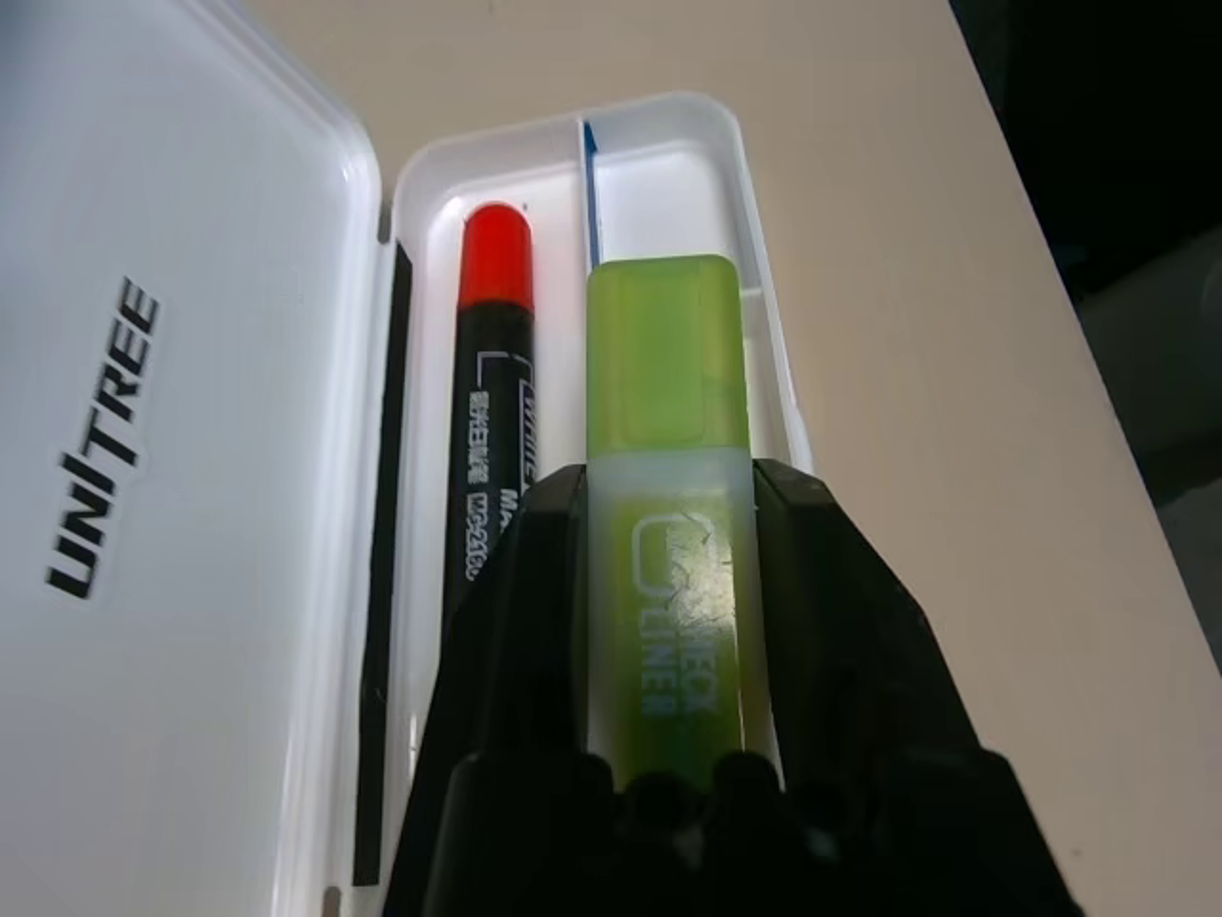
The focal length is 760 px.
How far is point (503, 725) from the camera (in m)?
0.072
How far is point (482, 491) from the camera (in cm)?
14.4
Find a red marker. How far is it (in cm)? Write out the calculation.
Position in the image: (493, 383)
Opposite edges: (451, 422), (533, 427)
Span in pixels = √((533 - 451)² + (427 - 422)²) = 82 px
True span ≈ 1.7 cm
Depth = focal length × true span / span in pixels = 760 × 1.7 / 82 = 15.8 cm
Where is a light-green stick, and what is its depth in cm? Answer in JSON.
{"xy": [665, 363], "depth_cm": 11.0}
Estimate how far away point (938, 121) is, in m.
0.190
